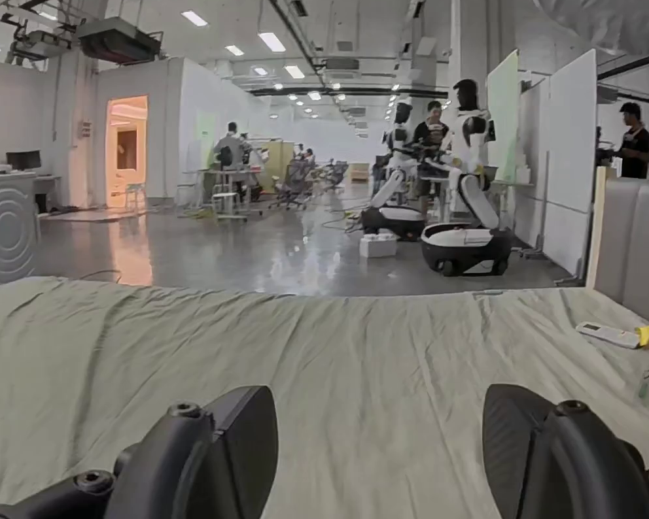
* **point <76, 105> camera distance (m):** 6.03
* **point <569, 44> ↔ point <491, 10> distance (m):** 1.70
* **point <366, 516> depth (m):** 0.34
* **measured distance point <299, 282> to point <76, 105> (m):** 6.56
